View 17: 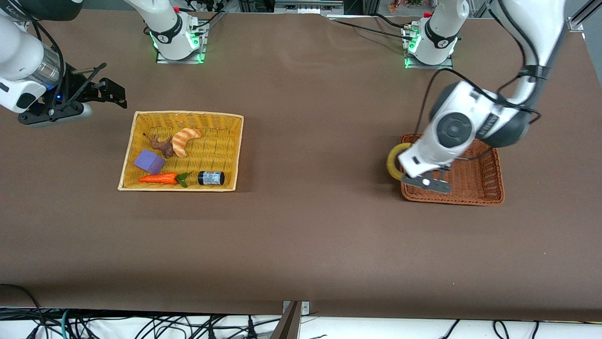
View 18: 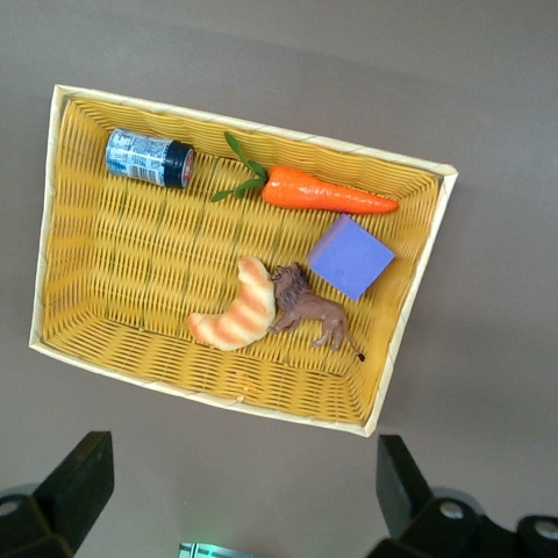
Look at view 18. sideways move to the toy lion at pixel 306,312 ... 4.3 cm to the right.
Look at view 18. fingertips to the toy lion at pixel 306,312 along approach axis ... 32.9 cm.
